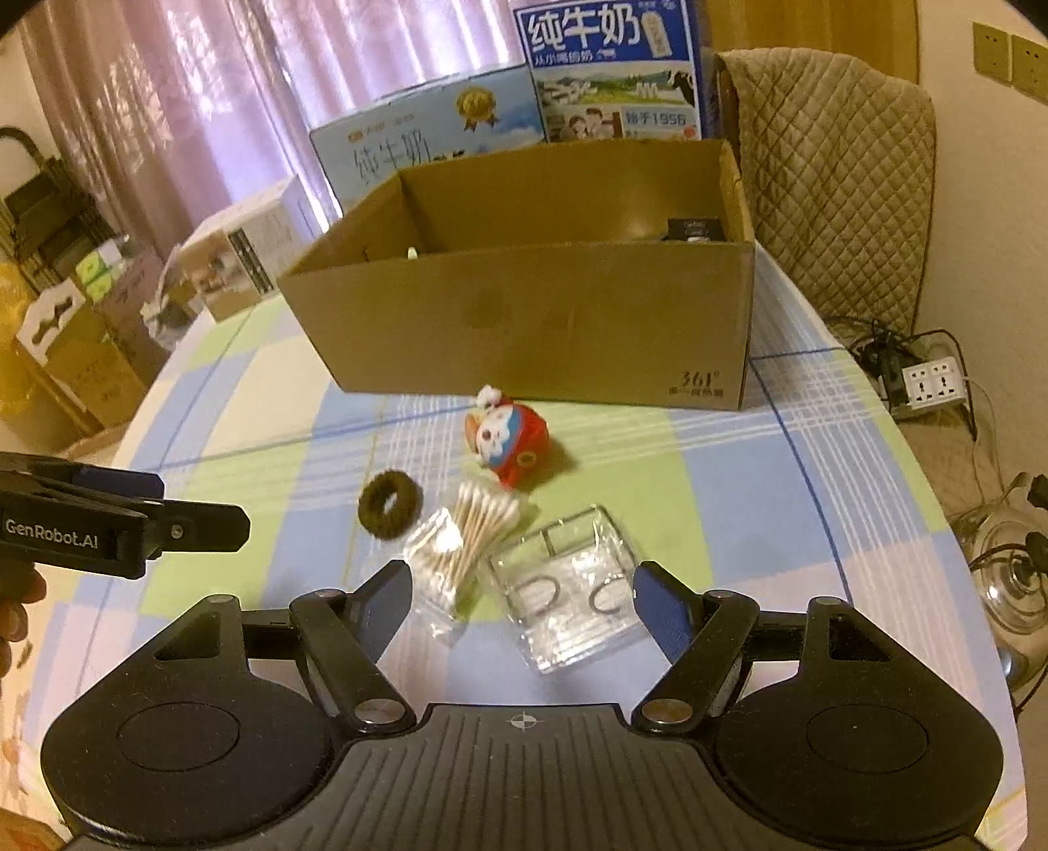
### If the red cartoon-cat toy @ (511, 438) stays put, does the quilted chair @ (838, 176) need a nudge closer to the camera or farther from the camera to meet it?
closer

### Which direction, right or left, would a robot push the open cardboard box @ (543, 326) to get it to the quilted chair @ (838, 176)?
right

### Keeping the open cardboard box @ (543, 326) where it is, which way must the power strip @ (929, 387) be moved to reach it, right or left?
left

